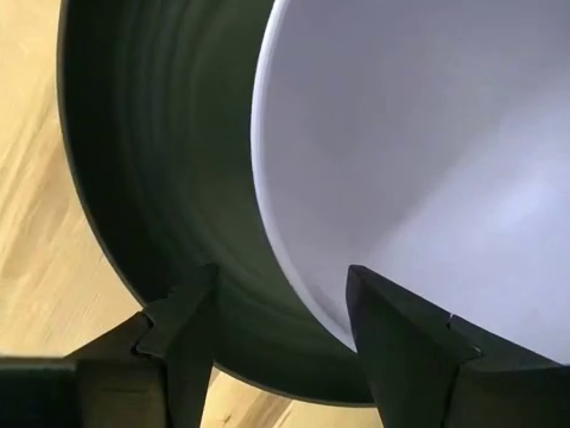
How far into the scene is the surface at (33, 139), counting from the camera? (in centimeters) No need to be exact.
15

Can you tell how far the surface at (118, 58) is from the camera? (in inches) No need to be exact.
5

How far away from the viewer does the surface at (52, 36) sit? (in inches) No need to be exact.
6

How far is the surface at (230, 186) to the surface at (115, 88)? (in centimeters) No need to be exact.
6

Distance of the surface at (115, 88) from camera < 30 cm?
yep

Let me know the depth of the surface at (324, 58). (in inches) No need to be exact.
5

